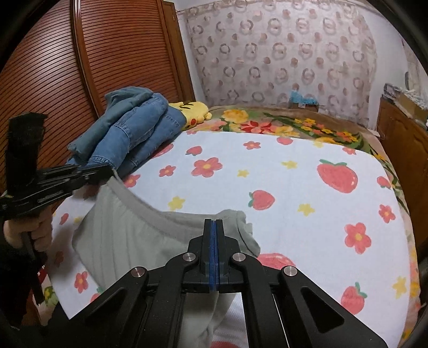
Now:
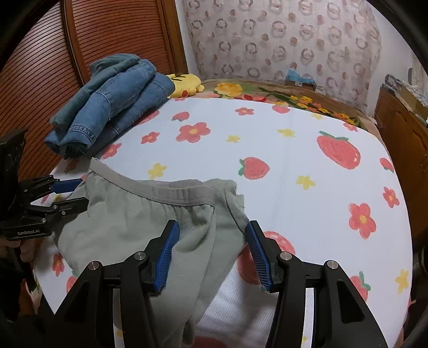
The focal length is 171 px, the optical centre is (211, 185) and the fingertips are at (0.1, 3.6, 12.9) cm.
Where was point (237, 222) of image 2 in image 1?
[246, 244]
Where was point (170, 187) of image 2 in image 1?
[189, 218]
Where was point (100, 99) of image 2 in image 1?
[119, 133]
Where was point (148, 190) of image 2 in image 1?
[170, 219]
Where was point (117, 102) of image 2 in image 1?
[134, 136]
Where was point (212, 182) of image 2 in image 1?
[225, 212]
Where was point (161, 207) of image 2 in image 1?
[182, 235]
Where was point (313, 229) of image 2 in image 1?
[313, 250]
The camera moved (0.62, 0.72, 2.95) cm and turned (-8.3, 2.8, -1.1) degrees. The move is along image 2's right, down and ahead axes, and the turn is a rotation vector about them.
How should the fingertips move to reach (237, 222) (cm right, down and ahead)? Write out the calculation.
Same point in image 1: (246, 244)
Lens distortion: small
Corrected for the turn = (246, 244) rotated by (8.3, -2.8, 1.1) degrees = (235, 218)
Parallax in y = 218 - 222 = -4 px, too small to triangulate
Depth by eye ≈ 12.9 cm
Right of the camera = (x - centre x) · depth / focal length = (237 - 211) · 12.9 / 171 = 2.0 cm
Down from the camera = (y - centre y) · depth / focal length = (222 - 185) · 12.9 / 171 = 2.8 cm
From the fingertips = (right, down, depth) - fingertips = (2.0, 2.8, 12.9) - (0.1, 3.6, 12.9) = (1.9, -0.8, 0.0) cm
Between the fingers? yes
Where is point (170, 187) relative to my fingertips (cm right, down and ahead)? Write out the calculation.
Same point in image 1: (189, 218)
Lens distortion: too large to triangulate
Depth by eye ≈ 15.6 cm
Right of the camera ≈ -3.9 cm
Down from the camera ≈ 0.2 cm
From the fingertips = (right, down, depth) - fingertips = (-3.9, 0.2, 15.6) - (0.1, 3.6, 12.9) = (-4.0, -3.4, 2.7) cm
Between the fingers? no
